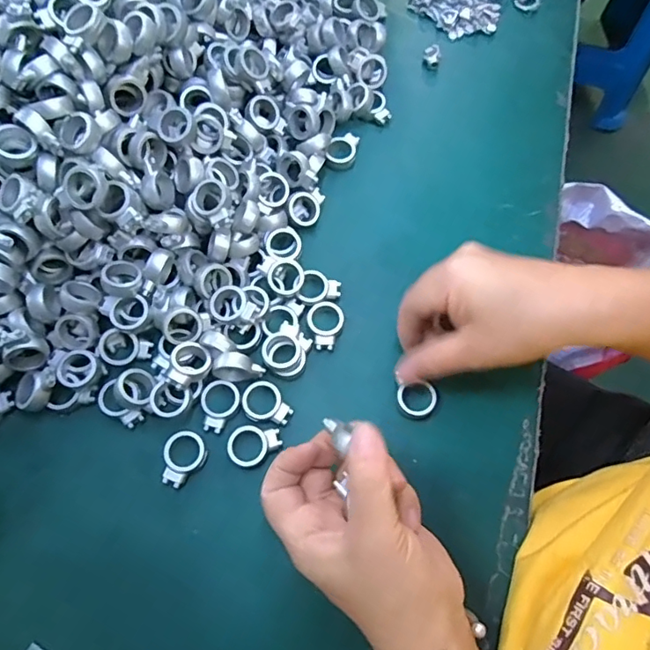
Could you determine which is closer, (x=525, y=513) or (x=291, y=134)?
(x=525, y=513)

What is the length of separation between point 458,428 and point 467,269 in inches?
4.37

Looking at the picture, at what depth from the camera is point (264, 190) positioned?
0.392 meters

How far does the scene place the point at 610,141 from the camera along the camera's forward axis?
1.278 m

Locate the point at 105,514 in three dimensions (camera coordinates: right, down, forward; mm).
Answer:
(-137, 119, 318)

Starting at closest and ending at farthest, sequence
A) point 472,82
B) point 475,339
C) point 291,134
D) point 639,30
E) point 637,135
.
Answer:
point 475,339, point 291,134, point 472,82, point 639,30, point 637,135

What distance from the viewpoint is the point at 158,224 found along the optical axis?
334mm

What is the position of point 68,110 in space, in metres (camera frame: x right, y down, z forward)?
(-0.165, -0.138, 0.326)

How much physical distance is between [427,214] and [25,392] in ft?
1.048

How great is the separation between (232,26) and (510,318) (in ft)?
1.073

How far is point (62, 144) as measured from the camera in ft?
1.053

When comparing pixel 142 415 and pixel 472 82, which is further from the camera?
pixel 472 82

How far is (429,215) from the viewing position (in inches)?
16.18

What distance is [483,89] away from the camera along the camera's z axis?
0.457 m

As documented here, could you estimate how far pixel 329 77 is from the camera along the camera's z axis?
0.434 metres

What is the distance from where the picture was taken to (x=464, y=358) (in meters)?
0.299

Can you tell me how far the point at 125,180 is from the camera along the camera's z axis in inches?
13.29

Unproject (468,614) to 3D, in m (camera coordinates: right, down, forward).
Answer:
(0.075, 0.151, 0.265)

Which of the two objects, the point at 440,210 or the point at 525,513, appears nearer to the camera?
the point at 525,513

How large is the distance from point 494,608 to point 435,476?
0.081 metres

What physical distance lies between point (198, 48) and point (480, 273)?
28.1 centimetres

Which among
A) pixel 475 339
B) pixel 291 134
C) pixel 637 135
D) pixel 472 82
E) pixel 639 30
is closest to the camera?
pixel 475 339

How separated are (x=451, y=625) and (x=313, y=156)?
1.044ft
